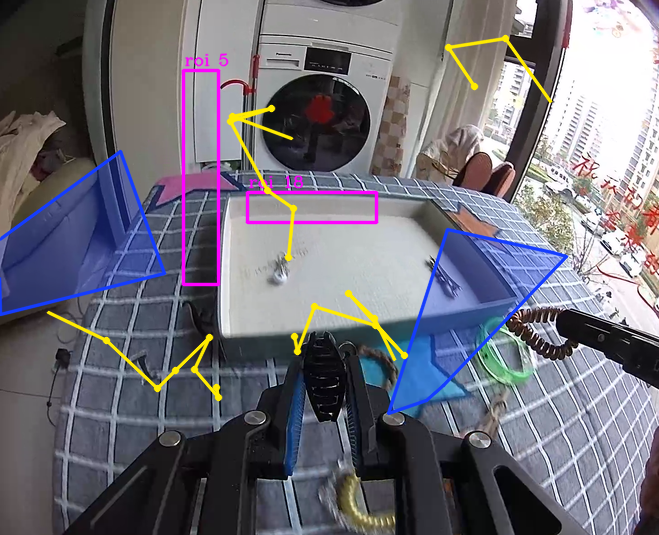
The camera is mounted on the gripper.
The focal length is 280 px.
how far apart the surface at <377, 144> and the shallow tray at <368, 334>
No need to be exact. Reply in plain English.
Measured point to point, the surface at <377, 144> and the shallow tray at <368, 334> are 1344 mm apart.
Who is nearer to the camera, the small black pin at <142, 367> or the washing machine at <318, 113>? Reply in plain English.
The nearer to the camera, of the small black pin at <142, 367> and the washing machine at <318, 113>, is the small black pin.
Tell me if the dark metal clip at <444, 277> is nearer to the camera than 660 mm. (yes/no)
yes
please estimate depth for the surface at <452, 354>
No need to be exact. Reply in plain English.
In camera coordinates, the surface at <452, 354> has a depth of 228 mm.
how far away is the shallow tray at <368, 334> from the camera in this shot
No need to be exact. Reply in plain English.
The shallow tray at <368, 334> is at a depth of 206 mm.
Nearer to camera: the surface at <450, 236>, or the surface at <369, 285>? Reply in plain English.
Comparing how far the surface at <450, 236> and the surface at <369, 285> are from the camera, the nearer is the surface at <369, 285>.
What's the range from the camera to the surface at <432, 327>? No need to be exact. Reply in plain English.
The depth of the surface at <432, 327> is 230 mm.
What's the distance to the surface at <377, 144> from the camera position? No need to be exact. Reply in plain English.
From where the picture was taken, the surface at <377, 144> is about 1340 mm away.
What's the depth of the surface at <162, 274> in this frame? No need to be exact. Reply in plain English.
Along the camera's viewing axis, the surface at <162, 274> is 253 mm out.
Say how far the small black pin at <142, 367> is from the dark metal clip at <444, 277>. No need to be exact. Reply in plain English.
In the real scene, the small black pin at <142, 367> and the dark metal clip at <444, 277> are separated by 314 mm, point to point.
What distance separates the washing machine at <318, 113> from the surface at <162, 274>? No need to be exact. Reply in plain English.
The surface at <162, 274> lies at a distance from the washing machine at <318, 113> of about 1111 mm.
